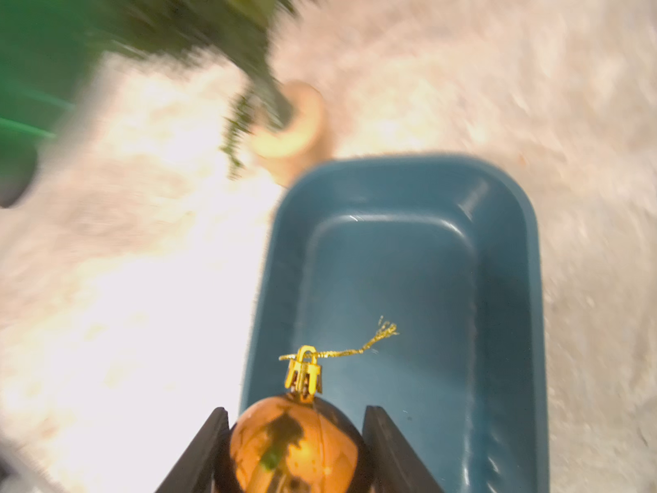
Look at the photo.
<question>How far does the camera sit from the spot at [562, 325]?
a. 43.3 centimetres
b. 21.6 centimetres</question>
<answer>b. 21.6 centimetres</answer>
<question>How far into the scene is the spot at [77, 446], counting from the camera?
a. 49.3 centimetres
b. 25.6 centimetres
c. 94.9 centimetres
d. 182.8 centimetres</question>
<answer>b. 25.6 centimetres</answer>
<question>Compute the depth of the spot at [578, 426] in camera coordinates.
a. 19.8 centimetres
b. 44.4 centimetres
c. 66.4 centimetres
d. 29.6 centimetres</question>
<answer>a. 19.8 centimetres</answer>
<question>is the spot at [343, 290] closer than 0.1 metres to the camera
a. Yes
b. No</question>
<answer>b. No</answer>
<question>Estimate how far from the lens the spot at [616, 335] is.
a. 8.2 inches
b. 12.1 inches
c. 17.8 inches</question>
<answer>a. 8.2 inches</answer>
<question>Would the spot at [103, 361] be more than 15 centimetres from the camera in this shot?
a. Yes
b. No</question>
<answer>a. Yes</answer>
